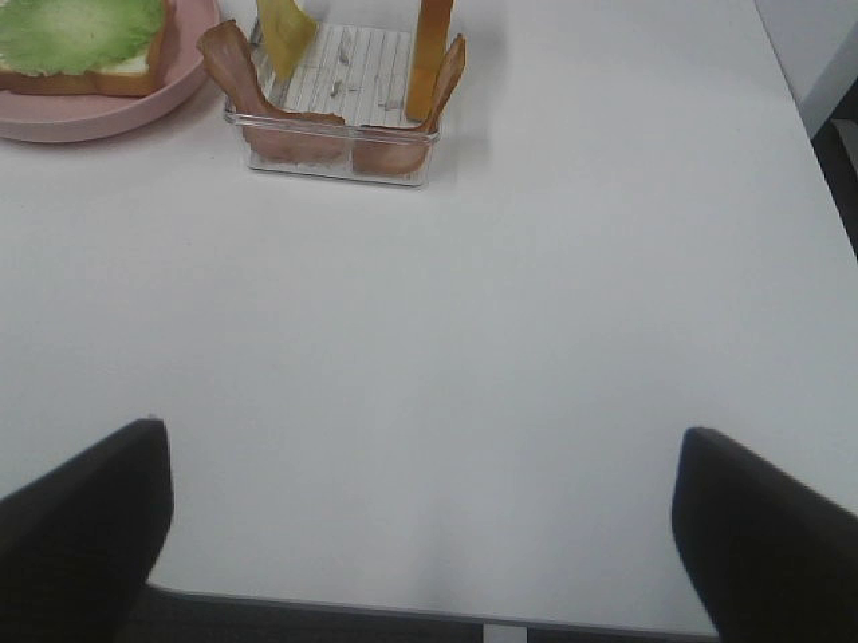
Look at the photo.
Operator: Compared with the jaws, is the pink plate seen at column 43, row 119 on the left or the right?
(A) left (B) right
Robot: (A) left
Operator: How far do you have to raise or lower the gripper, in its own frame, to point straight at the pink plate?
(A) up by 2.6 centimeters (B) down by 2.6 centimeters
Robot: (A) up by 2.6 centimeters
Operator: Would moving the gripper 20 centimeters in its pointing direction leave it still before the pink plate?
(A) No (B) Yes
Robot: (B) Yes
